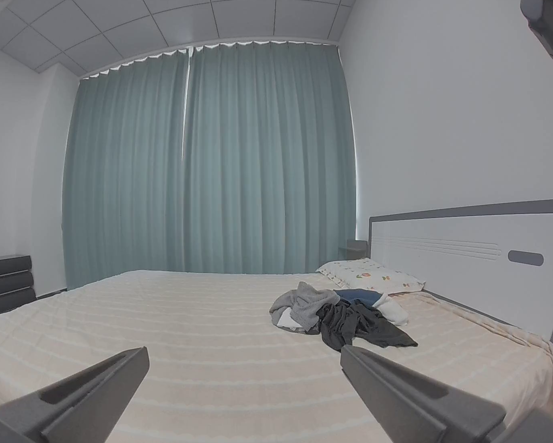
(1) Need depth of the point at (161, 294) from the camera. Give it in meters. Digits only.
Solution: 0.928
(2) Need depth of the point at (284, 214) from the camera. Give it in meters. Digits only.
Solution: 1.959
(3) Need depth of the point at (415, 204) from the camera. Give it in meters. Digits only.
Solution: 1.172
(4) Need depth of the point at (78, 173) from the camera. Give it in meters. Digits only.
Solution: 1.803
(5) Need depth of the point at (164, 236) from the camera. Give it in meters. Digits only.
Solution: 1.855
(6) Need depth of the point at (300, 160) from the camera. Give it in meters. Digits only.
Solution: 2.000
